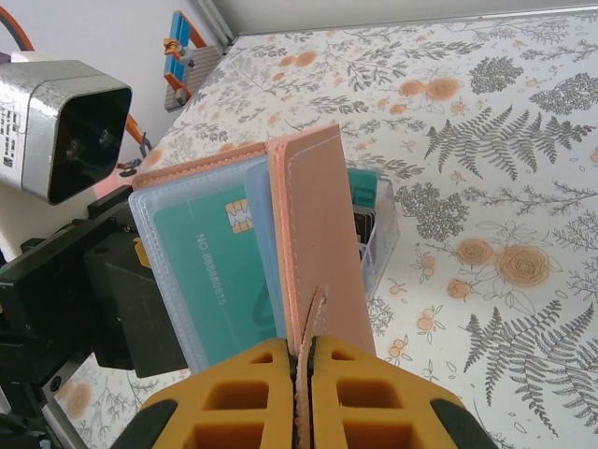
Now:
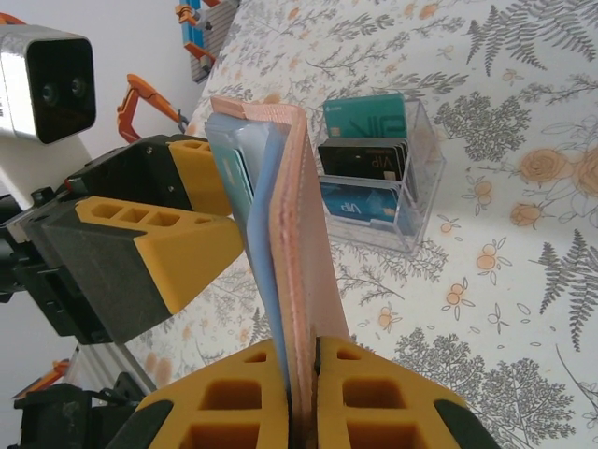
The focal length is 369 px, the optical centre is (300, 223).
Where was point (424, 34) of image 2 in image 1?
[392, 126]
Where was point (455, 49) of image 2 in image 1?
[416, 145]
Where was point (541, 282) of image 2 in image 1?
[466, 346]
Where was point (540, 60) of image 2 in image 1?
[479, 170]
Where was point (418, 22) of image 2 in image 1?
[388, 115]
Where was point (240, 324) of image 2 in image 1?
hidden
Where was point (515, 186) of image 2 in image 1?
[453, 265]
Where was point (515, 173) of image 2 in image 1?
[453, 254]
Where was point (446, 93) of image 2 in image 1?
[405, 178]
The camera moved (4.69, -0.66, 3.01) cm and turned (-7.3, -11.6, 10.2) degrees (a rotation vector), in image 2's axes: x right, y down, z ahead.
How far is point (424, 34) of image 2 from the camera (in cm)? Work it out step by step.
Match in image 1: (392, 126)
Lens distortion: small
Corrected for the turn = (392, 126) rotated by (7.3, 11.6, -10.2) degrees = (457, 40)
Disparity in x = 457 - 424 = 33 px
Pixels from centre = 457 - 300 = 157 px
Depth = (focal length × move right - pixels from centre × move ahead) / disparity = (369 × 4.69 - 157 × 3.01) / 33 = (1730.61 - 472.57) / 33 = 1258.04 / 33 = 38.1 cm
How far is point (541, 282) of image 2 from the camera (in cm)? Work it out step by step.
Match in image 1: (466, 346)
Lens distortion: small
Corrected for the turn = (466, 346) rotated by (7.3, 11.6, -10.2) degrees = (577, 267)
Disparity in x = 577 - 541 = 36 px
Pixels from centre = 577 - 300 = 277 px
Depth = (focal length × move right - pixels from centre × move ahead) / disparity = (369 × 4.69 - 277 × 3.01) / 36 = (1730.61 - 833.77) / 36 = 896.84 / 36 = 24.9 cm
